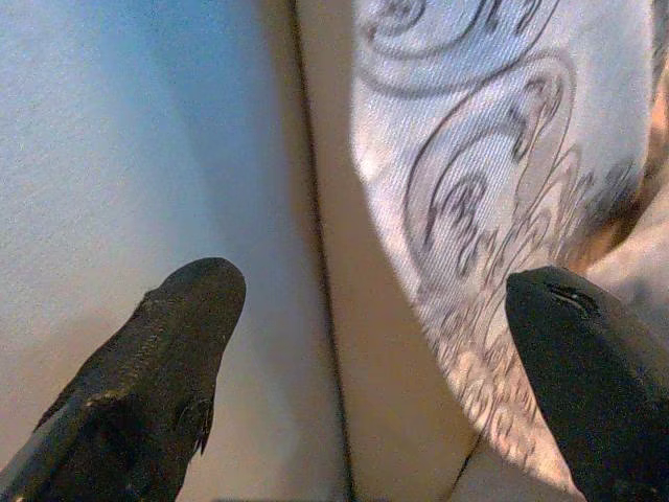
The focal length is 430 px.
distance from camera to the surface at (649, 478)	62 mm
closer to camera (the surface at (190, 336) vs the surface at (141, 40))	the surface at (190, 336)
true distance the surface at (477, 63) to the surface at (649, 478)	147 mm
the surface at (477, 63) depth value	163 mm
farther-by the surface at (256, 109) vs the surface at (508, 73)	35 mm
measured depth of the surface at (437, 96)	162 mm
